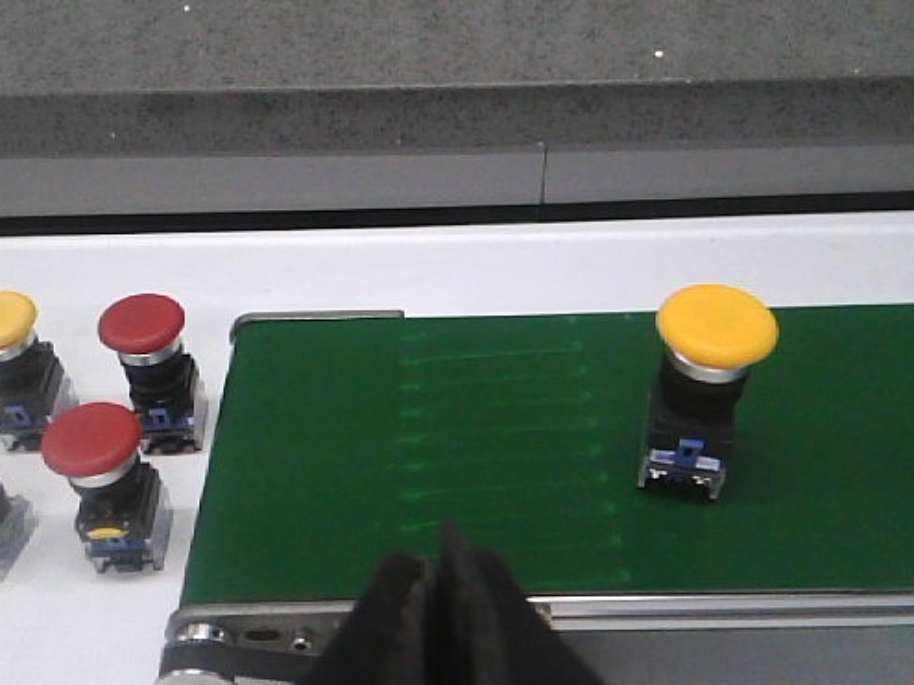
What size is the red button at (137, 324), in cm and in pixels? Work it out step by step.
Real size ≈ 3.8 cm
Endpoints: (98, 324), (183, 324)
Size in pixels = 183 - 98 = 85 px
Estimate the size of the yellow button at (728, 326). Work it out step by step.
Real size ≈ 3.8 cm
Endpoints: (658, 326), (776, 326)
Size in pixels = 776 - 658 = 118 px
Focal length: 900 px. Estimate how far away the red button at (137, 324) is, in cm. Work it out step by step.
Distance from the camera = focal length * real size / size in pixels = 900 * 3.8 / 85 = 40.2 cm
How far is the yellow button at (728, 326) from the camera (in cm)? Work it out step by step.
Distance from the camera = focal length * real size / size in pixels = 900 * 3.8 / 118 = 29.0 cm
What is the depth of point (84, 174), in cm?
55.8
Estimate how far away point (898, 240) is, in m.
0.56
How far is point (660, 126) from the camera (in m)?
0.54
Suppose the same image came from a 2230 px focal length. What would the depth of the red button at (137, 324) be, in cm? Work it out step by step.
Distance from the camera = focal length * real size / size in pixels = 2230 * 3.8 / 85 = 99.7 cm
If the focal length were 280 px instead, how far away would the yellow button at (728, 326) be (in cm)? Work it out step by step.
Distance from the camera = focal length * real size / size in pixels = 280 * 3.8 / 118 = 9.0 cm
